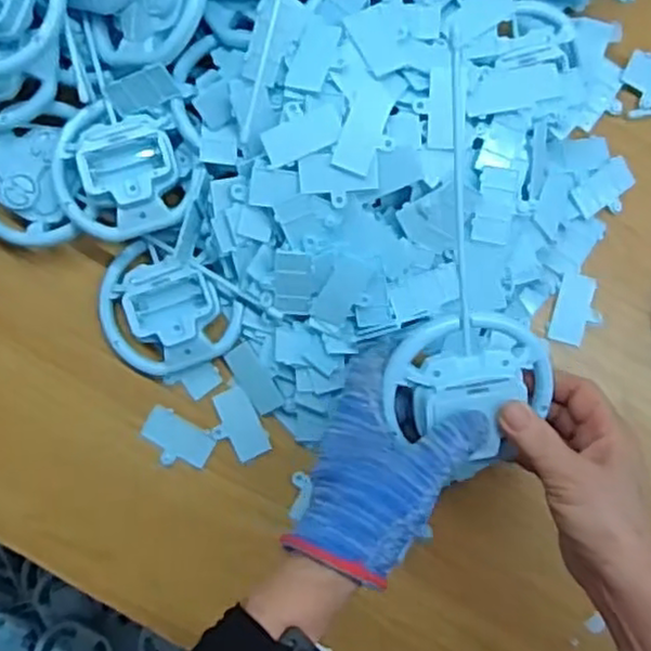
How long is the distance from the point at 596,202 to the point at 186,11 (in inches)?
12.86

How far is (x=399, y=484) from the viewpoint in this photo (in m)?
0.403

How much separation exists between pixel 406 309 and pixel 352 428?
0.450ft

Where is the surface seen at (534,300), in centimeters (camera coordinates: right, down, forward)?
(15.8, -1.9, 55.9)

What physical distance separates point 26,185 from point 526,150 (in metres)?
0.359

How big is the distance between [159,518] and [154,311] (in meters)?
0.158

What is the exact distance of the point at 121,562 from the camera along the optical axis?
55.7 centimetres

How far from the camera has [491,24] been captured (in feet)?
1.692

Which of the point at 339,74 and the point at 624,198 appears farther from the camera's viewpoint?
the point at 624,198

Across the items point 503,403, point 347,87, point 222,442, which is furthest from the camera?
point 222,442

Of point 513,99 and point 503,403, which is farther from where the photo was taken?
point 513,99

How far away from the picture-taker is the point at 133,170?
51.5 centimetres

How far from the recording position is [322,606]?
39.4 cm

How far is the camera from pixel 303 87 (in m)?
0.500

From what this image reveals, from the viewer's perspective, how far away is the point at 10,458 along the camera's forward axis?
1.832 feet

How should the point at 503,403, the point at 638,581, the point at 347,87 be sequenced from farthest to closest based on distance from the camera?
the point at 347,87, the point at 503,403, the point at 638,581

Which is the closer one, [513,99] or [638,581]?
[638,581]

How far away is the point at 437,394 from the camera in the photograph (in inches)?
16.46

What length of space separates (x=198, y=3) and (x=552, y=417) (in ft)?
1.160

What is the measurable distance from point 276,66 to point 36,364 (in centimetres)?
28.3

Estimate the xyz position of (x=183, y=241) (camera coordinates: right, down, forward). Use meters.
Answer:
(-0.098, -0.059, 0.519)

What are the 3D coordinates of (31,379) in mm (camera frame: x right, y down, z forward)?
(-222, 41, 564)

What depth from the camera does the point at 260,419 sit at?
54.7 centimetres
